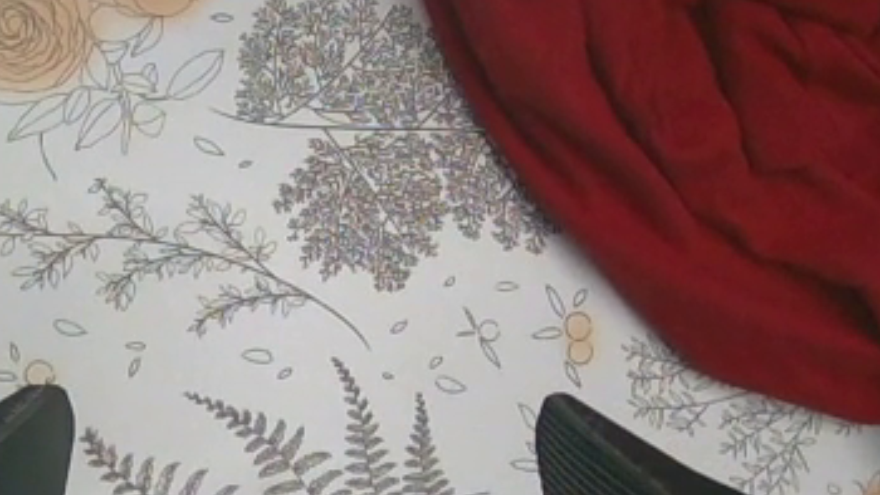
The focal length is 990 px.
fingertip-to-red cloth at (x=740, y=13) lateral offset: 13.4 cm to the right.
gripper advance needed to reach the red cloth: 17.7 cm.
